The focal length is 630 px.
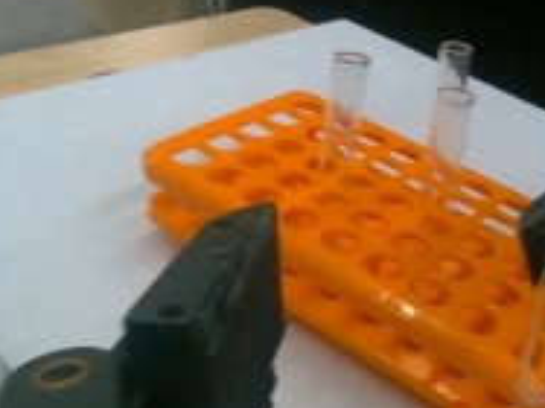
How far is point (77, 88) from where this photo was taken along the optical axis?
1.539 ft

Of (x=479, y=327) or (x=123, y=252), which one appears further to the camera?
(x=123, y=252)

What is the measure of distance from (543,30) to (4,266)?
1040 mm

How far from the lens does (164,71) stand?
0.51m

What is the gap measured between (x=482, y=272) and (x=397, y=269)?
0.122 ft

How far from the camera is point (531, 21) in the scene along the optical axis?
3.624 ft

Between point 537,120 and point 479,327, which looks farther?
point 537,120

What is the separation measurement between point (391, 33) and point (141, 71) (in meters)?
0.99

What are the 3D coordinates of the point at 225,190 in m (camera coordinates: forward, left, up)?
(0.295, 0.019, 0.006)

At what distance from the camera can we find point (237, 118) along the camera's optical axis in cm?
35.4

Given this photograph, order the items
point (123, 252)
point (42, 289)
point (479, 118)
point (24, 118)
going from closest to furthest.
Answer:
point (42, 289)
point (123, 252)
point (24, 118)
point (479, 118)

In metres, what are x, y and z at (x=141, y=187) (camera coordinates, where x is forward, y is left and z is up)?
(0.379, 0.071, 0.008)

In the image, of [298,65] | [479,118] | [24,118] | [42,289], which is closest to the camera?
[42,289]

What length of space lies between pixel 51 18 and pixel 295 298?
211.8 centimetres

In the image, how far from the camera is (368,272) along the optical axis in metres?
0.26

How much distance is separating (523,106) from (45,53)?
1.298 ft

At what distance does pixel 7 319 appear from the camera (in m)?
0.29

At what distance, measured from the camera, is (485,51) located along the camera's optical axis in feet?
3.94

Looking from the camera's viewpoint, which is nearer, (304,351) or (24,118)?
(304,351)

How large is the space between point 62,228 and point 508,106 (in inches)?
14.34

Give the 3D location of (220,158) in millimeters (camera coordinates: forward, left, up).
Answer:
(319, 23, 21)

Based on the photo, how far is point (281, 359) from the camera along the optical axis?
10.99 inches

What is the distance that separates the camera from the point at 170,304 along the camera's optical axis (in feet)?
0.25
